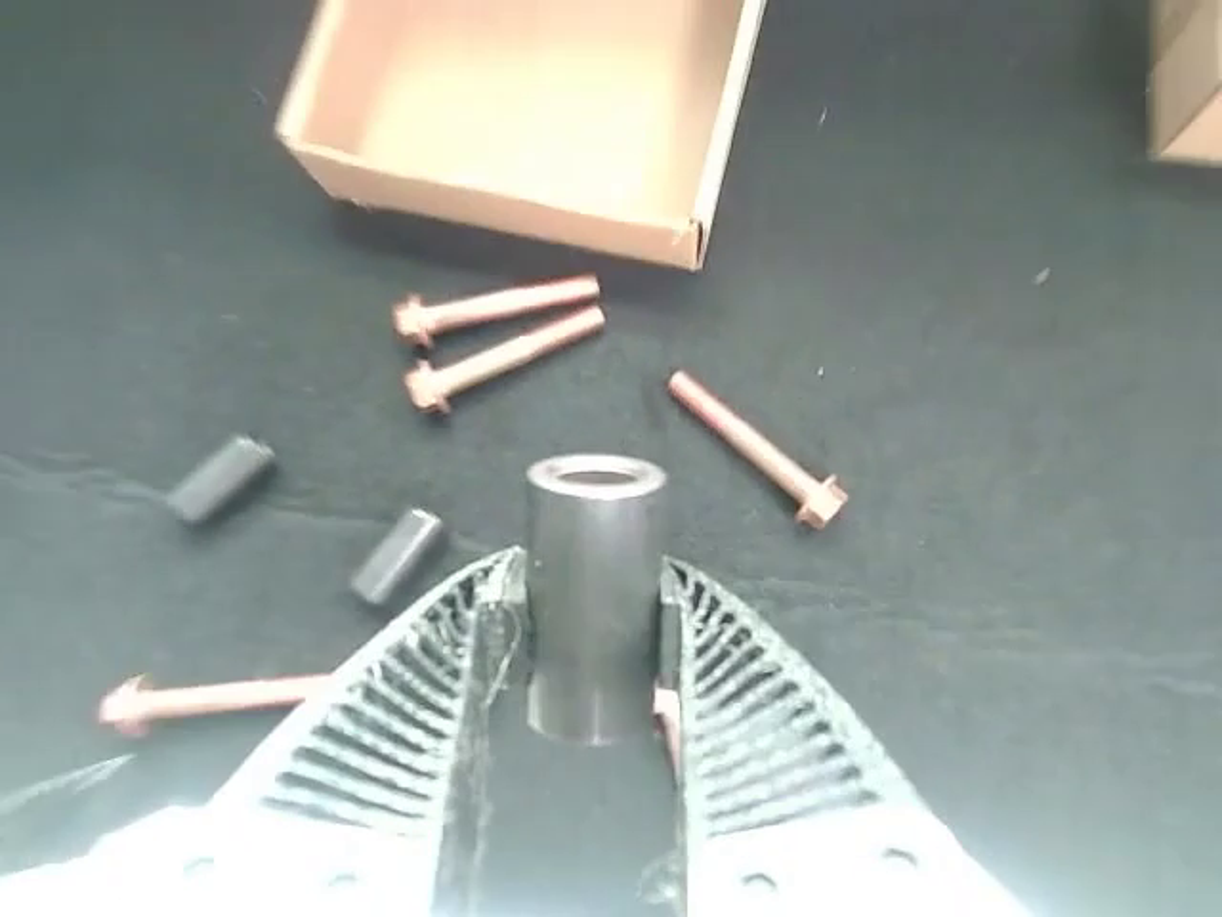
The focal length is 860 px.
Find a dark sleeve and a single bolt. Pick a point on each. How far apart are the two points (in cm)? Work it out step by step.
Dark sleeve: at (594, 595), depth ≈ 12.2 cm
Single bolt: at (755, 449), depth ≈ 30.0 cm
Difference in the image plane ≈ 5.3 cm
Depth difference = 30.0 − 12.2 = 17.8 cm
Distance = √(difference in the image plane² + depth difference²) = √(5.3² + 17.8²) = 18.6 cm
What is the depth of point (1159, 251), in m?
0.31
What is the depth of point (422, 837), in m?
0.08
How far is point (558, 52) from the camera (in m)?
0.34
